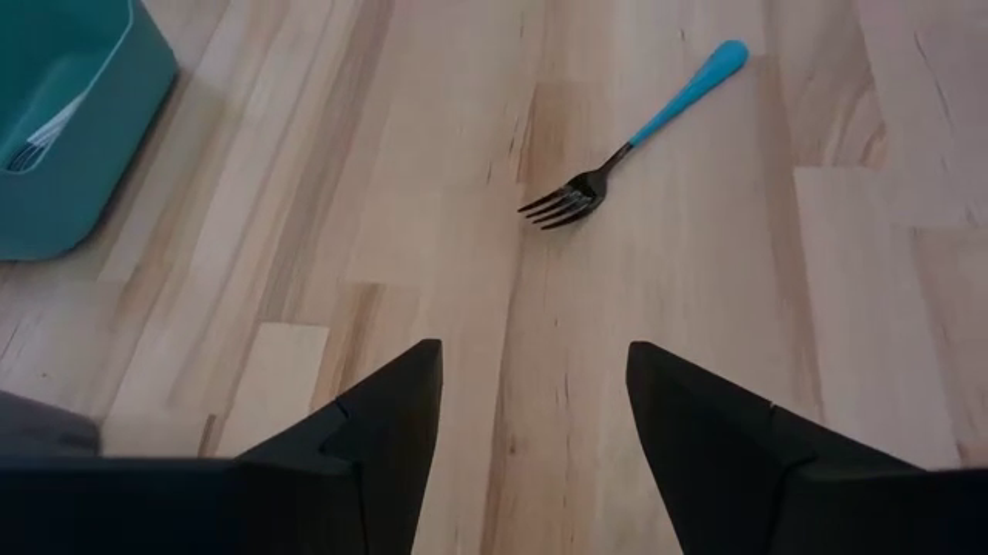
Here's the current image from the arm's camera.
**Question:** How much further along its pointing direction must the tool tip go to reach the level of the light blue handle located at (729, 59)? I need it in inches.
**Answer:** 8.6

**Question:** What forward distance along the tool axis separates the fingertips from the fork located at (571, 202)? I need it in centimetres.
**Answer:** 16.7

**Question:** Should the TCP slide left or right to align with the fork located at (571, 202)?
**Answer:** right

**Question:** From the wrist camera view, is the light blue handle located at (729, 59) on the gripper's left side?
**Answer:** No.

